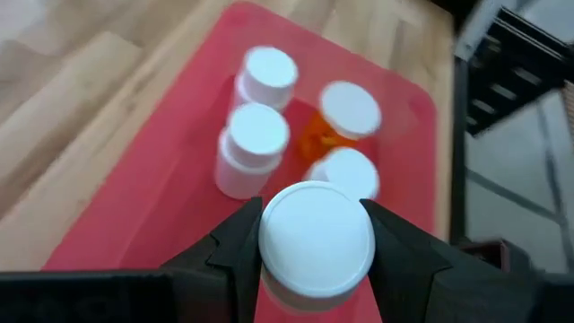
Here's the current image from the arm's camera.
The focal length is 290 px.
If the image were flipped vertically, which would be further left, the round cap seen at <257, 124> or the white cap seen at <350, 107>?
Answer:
the round cap
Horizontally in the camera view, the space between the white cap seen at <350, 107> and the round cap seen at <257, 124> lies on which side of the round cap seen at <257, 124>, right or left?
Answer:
right
